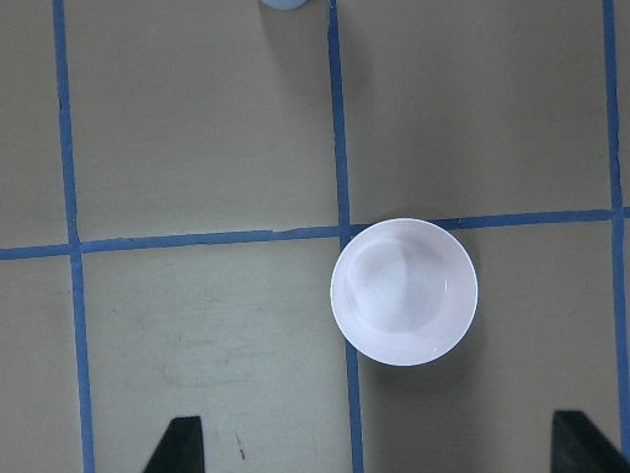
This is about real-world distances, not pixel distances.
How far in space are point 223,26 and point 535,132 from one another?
28.9cm

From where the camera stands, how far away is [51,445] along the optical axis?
520 millimetres

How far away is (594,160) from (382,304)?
22.6 centimetres

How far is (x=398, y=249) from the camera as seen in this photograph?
1.639 feet

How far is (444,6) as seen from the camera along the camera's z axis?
0.491m

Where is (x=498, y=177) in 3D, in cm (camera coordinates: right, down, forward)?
(16.2, -5.1, 49.7)

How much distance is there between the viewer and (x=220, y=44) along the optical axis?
0.499 m

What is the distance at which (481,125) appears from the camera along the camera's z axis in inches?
19.49

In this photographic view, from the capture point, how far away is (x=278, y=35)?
0.497 metres

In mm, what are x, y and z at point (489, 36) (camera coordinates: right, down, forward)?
(152, -175, 491)

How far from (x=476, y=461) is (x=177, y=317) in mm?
295

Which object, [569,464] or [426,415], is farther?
[426,415]

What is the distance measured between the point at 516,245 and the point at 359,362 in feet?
0.565

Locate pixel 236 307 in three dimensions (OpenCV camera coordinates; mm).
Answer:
(-69, 63, 509)

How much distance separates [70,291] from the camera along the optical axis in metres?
0.513

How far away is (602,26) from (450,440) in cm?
38.8

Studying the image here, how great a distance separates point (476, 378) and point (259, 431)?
19.9 centimetres

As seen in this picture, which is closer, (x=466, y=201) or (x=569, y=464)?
(x=569, y=464)

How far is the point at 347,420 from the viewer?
0.511 metres

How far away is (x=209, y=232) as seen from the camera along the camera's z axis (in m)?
0.507

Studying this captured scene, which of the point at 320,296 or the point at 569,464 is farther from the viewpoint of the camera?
the point at 320,296
